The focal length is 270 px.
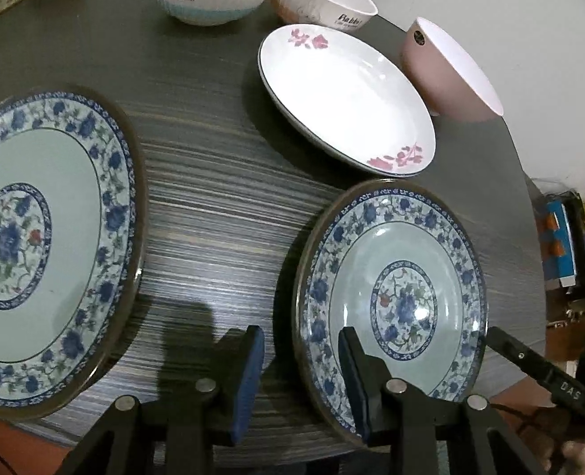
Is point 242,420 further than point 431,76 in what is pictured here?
No

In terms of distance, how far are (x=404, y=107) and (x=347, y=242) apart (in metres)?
0.178

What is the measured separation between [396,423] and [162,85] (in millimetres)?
249

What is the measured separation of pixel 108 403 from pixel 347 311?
0.161 metres

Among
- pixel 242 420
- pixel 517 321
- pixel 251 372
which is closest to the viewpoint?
pixel 242 420

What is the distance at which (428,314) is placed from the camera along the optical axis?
193 millimetres

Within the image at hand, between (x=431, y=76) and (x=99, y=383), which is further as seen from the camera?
(x=431, y=76)

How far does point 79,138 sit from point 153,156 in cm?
5.5

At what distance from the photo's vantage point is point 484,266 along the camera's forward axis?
0.909 feet

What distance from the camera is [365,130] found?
238 millimetres

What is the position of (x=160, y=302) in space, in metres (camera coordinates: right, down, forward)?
(-0.076, 0.036, 0.141)

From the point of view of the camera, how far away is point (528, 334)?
1.015ft

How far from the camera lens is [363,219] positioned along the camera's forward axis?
18.6 centimetres

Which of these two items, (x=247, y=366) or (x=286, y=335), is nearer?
(x=247, y=366)

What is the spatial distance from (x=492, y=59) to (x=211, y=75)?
54.9cm

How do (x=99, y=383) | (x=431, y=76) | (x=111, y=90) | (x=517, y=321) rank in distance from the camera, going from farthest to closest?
(x=517, y=321) → (x=431, y=76) → (x=111, y=90) → (x=99, y=383)

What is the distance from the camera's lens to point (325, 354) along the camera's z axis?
14.9 centimetres

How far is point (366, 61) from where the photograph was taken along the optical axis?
24.6 cm

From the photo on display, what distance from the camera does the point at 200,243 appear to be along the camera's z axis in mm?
160

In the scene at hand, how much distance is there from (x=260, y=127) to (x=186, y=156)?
6.3 cm

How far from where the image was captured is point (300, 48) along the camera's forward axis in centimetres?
21.7

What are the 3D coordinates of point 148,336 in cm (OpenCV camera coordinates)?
(-8.2, 5.4, 13.3)

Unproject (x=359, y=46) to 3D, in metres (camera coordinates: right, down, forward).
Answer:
(0.068, -0.205, 0.236)
